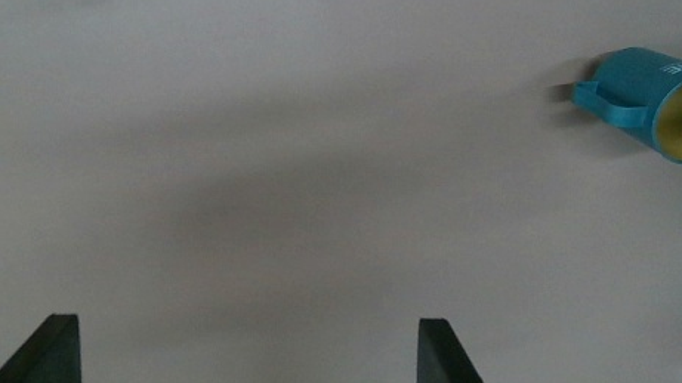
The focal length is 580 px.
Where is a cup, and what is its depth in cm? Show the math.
Location: (648, 93)
Opposite edges: (637, 138), (677, 59)
Size in the image = sqrt((677 - 637)**2 + (138 - 59)**2) = 89 px
Real size ~ 7.4 cm
Depth = focal length * real size / size in the image = 580 * 7.4 / 89 = 48.2 cm
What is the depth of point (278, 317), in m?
0.608
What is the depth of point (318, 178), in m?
0.578
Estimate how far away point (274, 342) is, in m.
0.615
